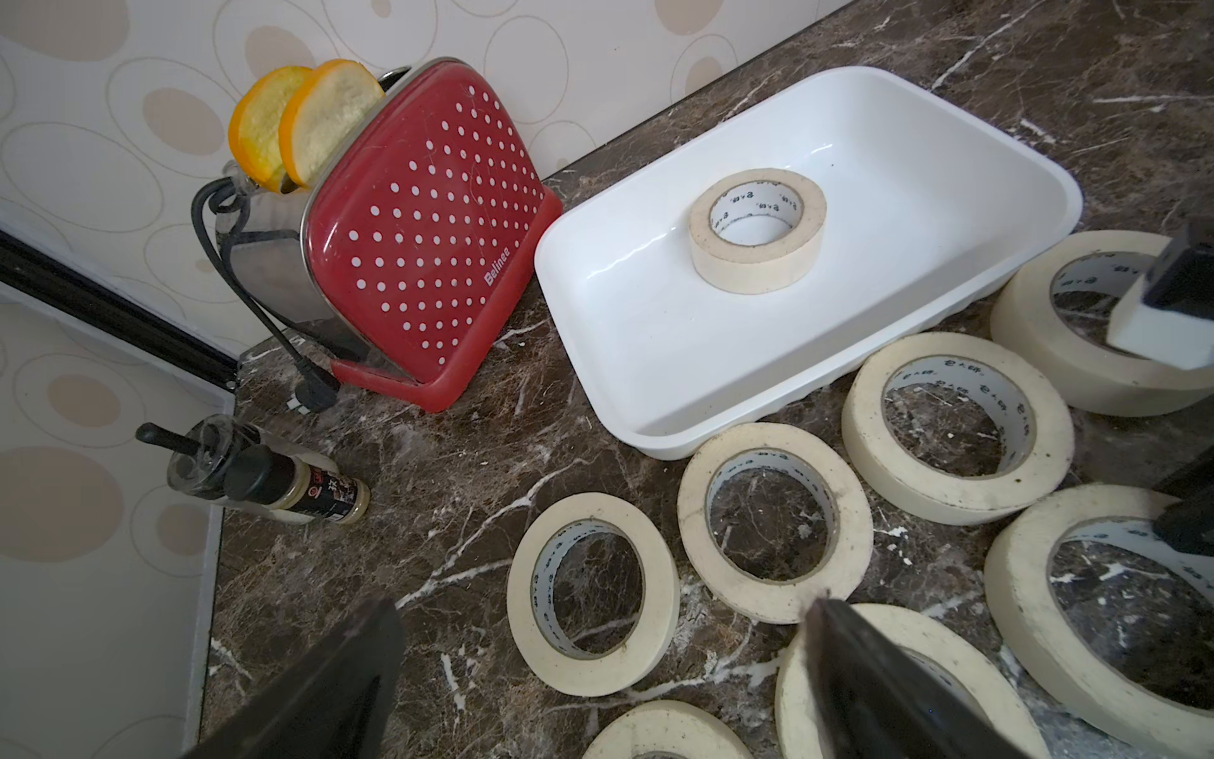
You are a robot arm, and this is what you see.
> Along the camera axes (x right, y down, z forward), how far is the small seasoning bottle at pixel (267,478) from the camera in each direction? Give signed values in cm.
-25.1, 7.0, 31.8
> Roughly where is the red polka-dot toaster relative to the camera, in cm? Use x right, y down, z forward for the axes and give x, y, z.
-13.9, -12.9, 34.7
> position of the roll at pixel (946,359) wrt camera, x right, y down, z forward, units cm?
23.2, -1.2, 28.7
